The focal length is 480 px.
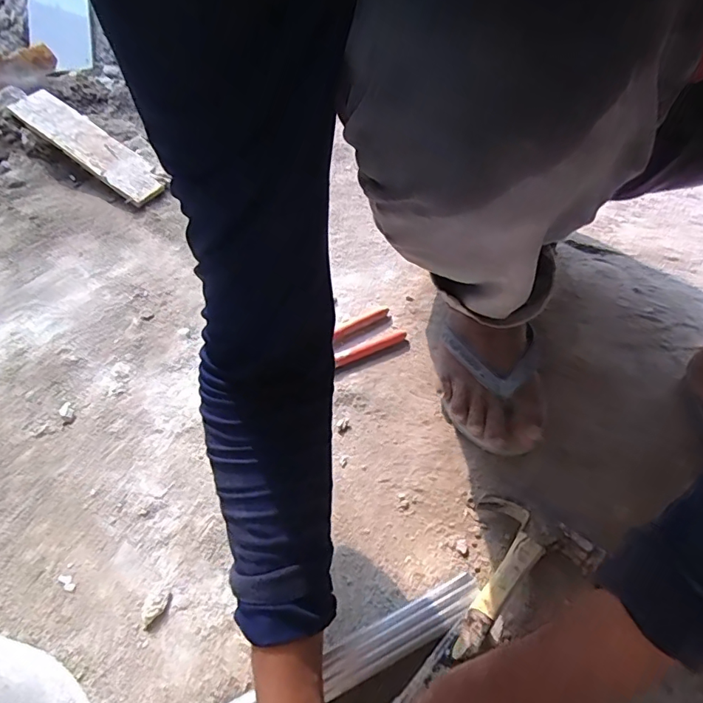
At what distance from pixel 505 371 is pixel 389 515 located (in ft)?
0.599

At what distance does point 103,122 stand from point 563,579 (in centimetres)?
93.2

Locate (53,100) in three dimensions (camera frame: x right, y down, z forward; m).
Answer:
(-0.490, -0.413, 0.776)

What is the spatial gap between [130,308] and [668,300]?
0.671m

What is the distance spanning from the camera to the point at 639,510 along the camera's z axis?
457 mm

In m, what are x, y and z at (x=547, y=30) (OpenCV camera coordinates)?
(0.062, -0.101, 0.155)

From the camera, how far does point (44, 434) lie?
20.26 inches

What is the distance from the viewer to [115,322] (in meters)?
0.603

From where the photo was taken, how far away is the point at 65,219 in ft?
2.285

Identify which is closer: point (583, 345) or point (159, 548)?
point (159, 548)

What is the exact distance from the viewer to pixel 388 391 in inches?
21.26

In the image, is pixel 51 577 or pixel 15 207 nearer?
pixel 51 577

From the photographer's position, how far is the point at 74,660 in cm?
39.3

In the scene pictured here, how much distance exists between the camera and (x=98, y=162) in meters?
0.715

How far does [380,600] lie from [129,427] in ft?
1.030

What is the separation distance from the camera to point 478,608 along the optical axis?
37.4 cm

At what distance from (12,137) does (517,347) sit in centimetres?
81.3

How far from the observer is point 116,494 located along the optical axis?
0.475m

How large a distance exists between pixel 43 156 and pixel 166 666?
29.52 inches

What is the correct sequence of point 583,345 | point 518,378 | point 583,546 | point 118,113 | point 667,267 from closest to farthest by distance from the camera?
point 583,546
point 518,378
point 583,345
point 667,267
point 118,113

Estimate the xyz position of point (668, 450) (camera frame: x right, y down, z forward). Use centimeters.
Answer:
(31.7, 9.9, 49.6)

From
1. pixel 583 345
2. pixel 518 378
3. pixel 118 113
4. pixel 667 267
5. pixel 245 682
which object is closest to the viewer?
pixel 245 682
